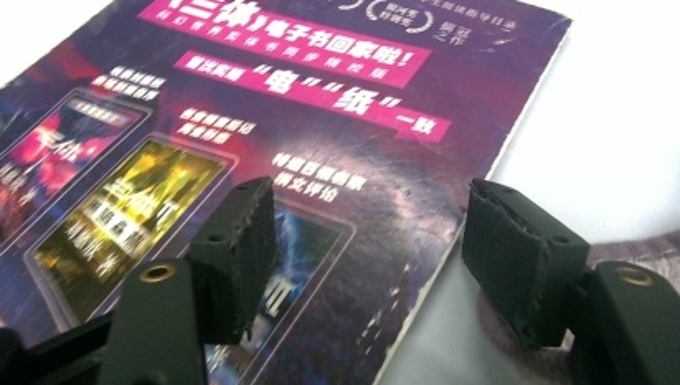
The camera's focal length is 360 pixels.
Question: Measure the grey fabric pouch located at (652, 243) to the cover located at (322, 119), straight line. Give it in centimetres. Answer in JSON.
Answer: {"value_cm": 10.6}

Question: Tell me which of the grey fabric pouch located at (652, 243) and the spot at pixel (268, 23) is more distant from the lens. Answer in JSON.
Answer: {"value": "spot at pixel (268, 23)"}

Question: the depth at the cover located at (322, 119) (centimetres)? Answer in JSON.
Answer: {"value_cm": 12.7}

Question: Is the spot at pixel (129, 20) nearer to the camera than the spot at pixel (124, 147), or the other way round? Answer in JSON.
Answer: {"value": "spot at pixel (124, 147)"}

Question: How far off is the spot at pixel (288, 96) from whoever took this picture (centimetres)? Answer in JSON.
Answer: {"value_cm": 13.5}

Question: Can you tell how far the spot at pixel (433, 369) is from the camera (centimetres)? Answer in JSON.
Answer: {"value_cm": 9.2}

